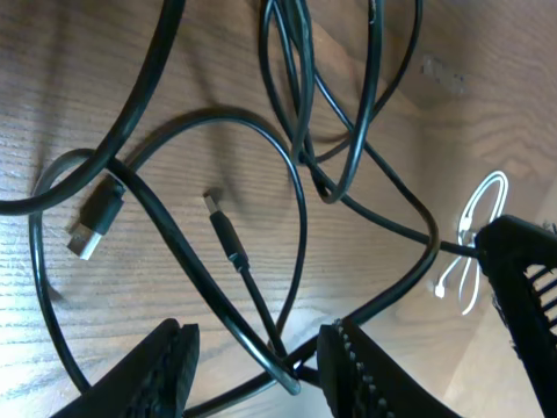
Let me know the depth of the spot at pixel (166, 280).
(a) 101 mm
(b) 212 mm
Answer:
(b)
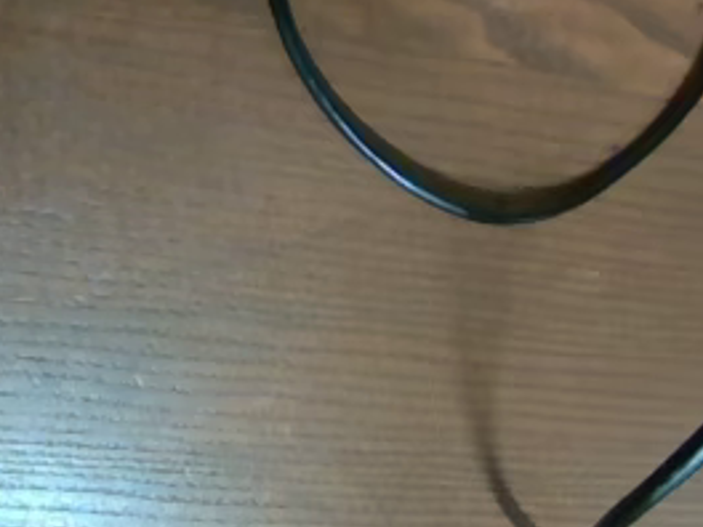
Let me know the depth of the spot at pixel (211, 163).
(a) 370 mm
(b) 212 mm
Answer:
(b)
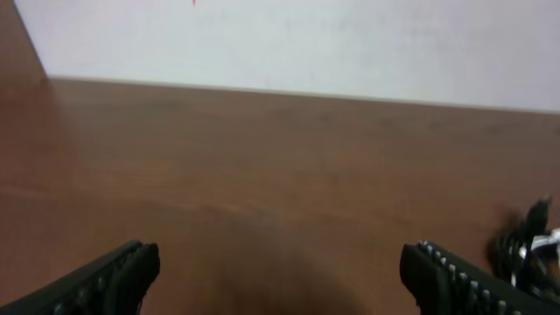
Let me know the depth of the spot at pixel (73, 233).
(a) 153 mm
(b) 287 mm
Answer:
(b)
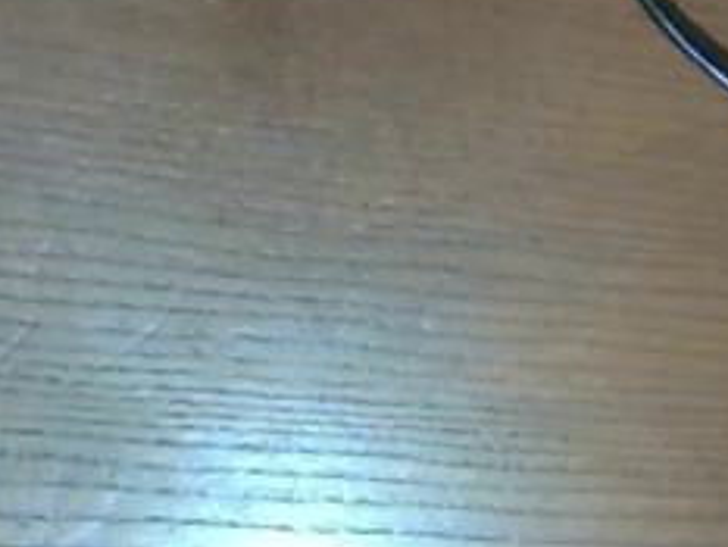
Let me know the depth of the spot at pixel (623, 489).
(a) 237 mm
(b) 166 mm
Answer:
(a)
